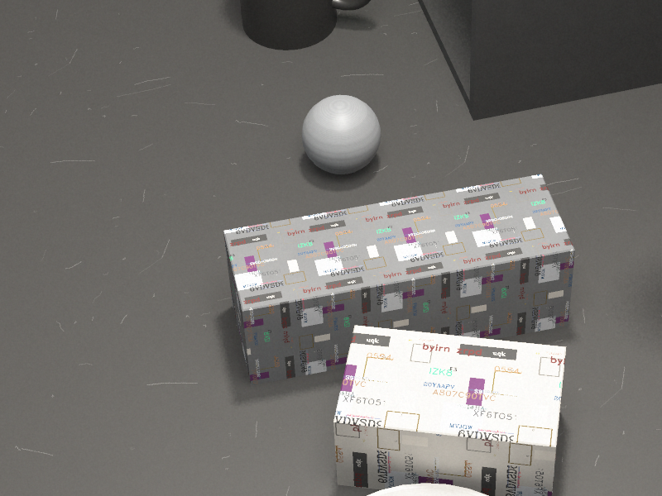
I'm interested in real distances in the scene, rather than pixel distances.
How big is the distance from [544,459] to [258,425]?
0.626ft

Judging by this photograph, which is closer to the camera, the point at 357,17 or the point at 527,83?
the point at 527,83

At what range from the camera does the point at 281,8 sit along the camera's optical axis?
50.62 inches

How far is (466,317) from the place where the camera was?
107.7 cm

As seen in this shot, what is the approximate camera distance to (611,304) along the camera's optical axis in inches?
43.94

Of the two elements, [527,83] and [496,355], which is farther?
[527,83]

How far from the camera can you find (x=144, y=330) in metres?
1.117

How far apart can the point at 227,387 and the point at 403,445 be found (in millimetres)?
148

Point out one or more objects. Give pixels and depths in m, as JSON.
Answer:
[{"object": "box", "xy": [448, 412], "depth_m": 0.978}]

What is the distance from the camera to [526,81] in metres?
1.234

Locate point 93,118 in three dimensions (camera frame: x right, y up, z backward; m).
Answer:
(-0.180, 0.098, -1.268)

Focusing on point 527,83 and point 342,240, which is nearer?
point 342,240

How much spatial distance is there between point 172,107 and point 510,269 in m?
0.342

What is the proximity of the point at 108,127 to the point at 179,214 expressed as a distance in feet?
0.367

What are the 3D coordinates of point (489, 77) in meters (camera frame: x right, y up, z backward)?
(0.115, 0.124, -1.222)

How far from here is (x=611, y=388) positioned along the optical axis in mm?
1066

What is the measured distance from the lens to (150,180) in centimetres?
121.8

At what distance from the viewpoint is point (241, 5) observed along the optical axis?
1318mm
